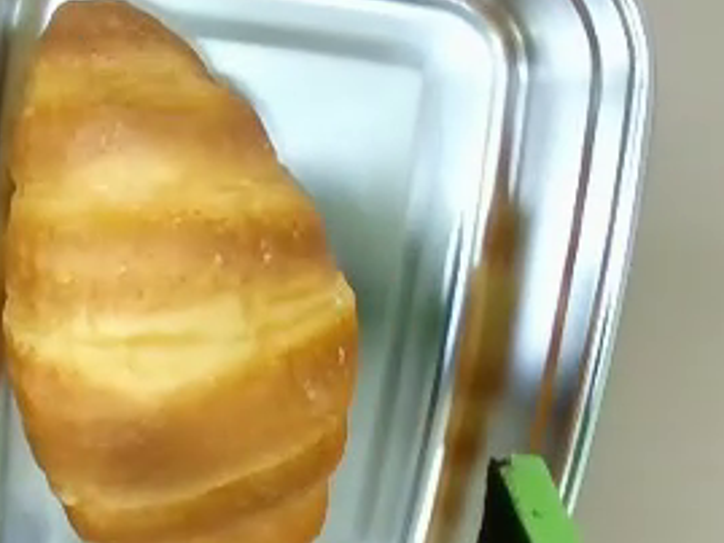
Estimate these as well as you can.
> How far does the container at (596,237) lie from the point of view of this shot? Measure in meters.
About 0.171m.
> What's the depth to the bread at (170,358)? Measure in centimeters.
About 15.1cm.
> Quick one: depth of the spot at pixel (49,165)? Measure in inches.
About 6.2in.
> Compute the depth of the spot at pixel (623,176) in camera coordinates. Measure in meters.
About 0.164m.
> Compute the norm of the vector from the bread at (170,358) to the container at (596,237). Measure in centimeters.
About 7.7cm.
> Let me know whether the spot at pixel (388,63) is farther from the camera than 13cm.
Yes.
